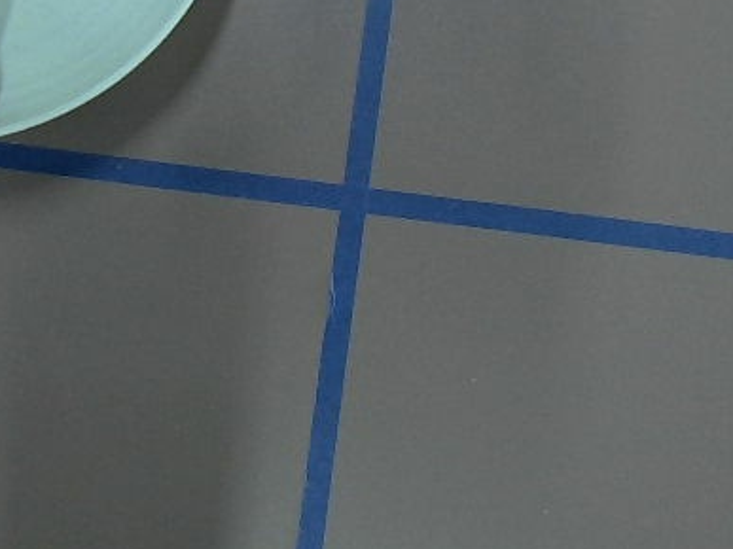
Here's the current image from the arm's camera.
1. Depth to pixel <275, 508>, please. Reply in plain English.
Estimated at 34.9 cm.
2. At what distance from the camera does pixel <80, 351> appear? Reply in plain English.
The camera is 34.2 cm from pixel <80, 351>.
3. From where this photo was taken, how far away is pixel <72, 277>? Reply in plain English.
Looks like 34.2 cm.
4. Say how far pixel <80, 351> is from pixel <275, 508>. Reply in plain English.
Just about 9.9 cm.
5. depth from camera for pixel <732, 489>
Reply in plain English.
I'd estimate 36.2 cm.
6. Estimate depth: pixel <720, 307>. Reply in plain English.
About 36.1 cm from the camera.
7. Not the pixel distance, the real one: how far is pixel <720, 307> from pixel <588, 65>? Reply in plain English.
About 11.1 cm, straight-line.
